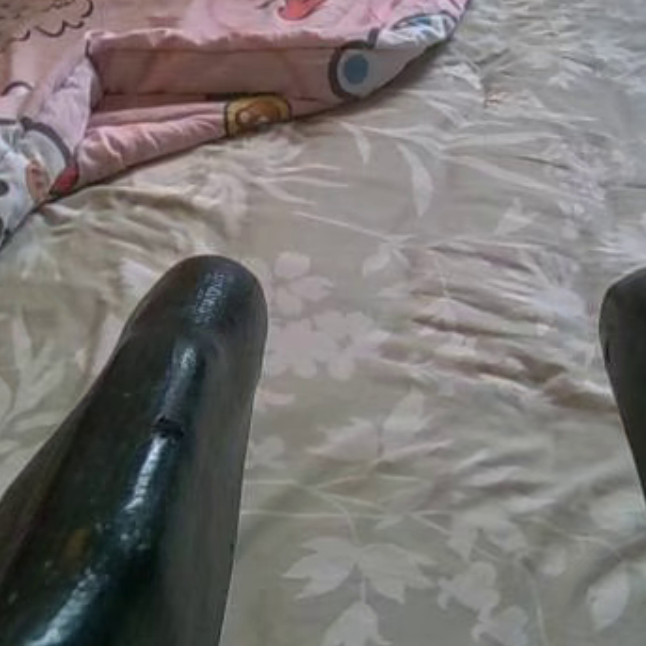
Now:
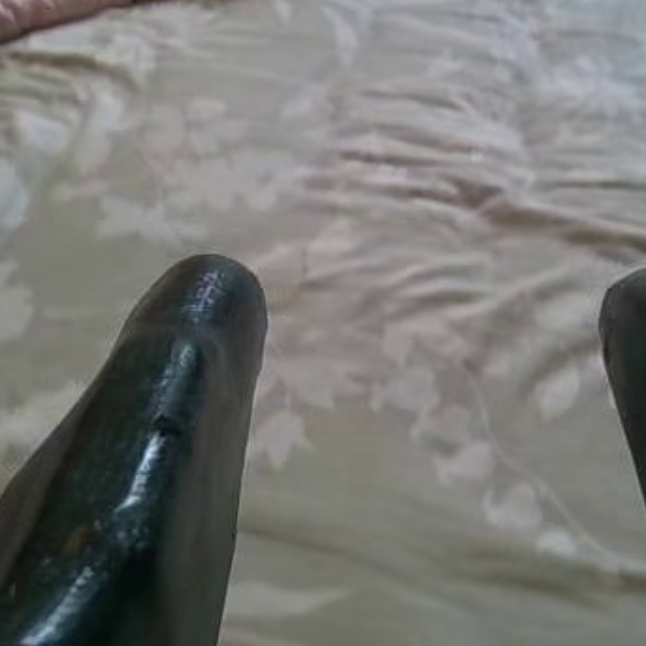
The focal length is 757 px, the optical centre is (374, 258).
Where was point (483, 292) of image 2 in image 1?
[543, 483]
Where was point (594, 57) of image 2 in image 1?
out of view
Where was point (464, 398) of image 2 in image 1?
[522, 599]
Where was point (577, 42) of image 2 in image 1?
[643, 195]
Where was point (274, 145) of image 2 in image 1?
[354, 306]
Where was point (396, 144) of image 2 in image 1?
[467, 310]
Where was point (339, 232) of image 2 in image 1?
[413, 408]
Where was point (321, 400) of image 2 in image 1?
[393, 592]
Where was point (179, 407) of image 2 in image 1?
on the gripper
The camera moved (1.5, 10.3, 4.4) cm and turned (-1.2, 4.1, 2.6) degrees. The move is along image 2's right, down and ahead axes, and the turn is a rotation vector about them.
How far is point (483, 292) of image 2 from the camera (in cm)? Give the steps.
Match in image 1: (543, 483)
Lens distortion: small
Corrected for the turn = (543, 483) rotated by (1.2, -4.1, -2.6) degrees = (496, 456)
Disparity in y = 456 - 292 = 164 px
Pixels from centre = 456 - 258 = 198 px
Depth = (focal length · move down - pixels from centre · move ahead) / disparity = (757 · 10.3 - 198 · 4.4) / 164 = (7797.1 - 871.2) / 164 = 6925.9 / 164 = 42.2 cm
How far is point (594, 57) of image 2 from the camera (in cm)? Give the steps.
Match in image 1: out of view, so can't triangulate
Estimated depth ≈ 61.3 cm
